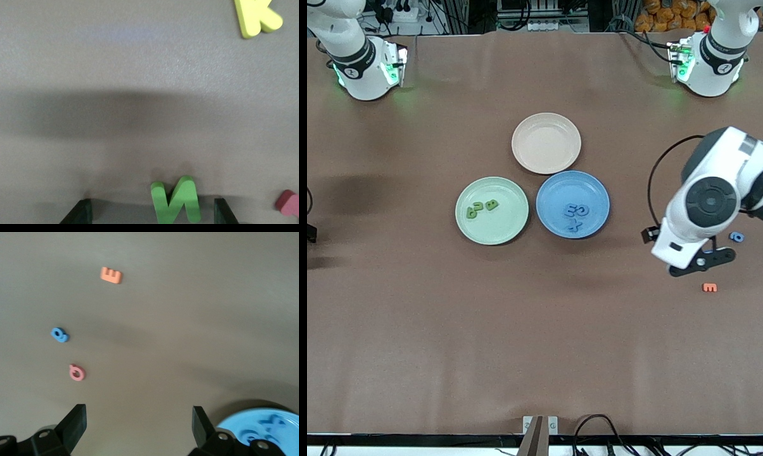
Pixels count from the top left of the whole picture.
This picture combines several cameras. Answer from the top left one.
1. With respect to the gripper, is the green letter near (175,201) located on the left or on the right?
Going by the photo, right.
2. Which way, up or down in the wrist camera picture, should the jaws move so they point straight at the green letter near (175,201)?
Up.
